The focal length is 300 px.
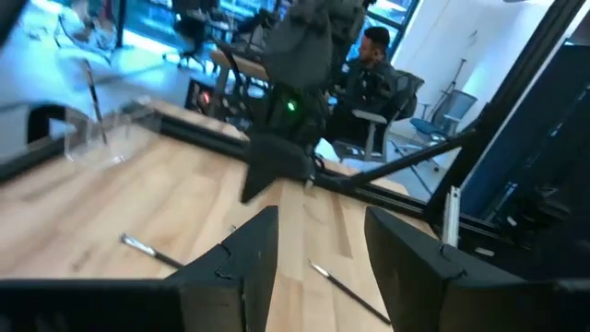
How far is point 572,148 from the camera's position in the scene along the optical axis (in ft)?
6.59

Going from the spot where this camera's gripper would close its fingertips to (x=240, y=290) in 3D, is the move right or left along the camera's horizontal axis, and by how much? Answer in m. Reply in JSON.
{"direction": "left", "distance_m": 0.021}

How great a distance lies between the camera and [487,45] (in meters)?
3.52

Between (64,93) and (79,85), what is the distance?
0.27 metres

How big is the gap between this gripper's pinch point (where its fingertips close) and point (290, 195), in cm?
49.3

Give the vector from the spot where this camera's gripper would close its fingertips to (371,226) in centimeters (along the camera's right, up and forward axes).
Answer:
(1.5, 0.0, -1.2)

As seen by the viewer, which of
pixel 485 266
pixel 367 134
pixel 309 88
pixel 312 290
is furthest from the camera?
pixel 367 134

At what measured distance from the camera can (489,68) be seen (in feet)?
11.60

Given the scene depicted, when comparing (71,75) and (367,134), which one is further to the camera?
(71,75)

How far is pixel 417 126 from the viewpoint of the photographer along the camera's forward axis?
375.2 cm

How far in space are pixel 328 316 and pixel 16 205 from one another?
0.40 m

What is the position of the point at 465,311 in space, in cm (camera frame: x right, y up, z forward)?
(3.1, -2.6, 5.4)

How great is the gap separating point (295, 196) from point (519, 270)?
62.5cm

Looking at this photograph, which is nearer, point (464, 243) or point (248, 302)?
point (248, 302)

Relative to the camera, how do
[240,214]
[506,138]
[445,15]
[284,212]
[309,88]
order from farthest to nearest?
[445,15] → [506,138] → [284,212] → [240,214] → [309,88]

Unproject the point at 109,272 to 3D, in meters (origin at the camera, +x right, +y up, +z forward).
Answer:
(-0.204, -0.113, 0.321)

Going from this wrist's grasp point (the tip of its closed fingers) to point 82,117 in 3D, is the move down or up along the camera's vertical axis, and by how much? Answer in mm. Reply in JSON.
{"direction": "up", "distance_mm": 96}

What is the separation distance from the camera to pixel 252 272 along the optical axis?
0.07 m

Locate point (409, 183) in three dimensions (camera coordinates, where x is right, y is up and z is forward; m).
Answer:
(1.253, -0.158, 3.308)

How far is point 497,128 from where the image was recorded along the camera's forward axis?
0.61 metres

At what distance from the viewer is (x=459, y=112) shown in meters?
3.65

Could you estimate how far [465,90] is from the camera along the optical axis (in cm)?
370.7

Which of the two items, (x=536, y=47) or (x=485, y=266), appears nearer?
(x=485, y=266)

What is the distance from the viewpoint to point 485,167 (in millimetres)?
2731

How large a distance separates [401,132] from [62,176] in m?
3.80

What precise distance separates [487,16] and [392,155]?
201.6cm

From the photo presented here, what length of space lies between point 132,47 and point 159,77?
3.185ft
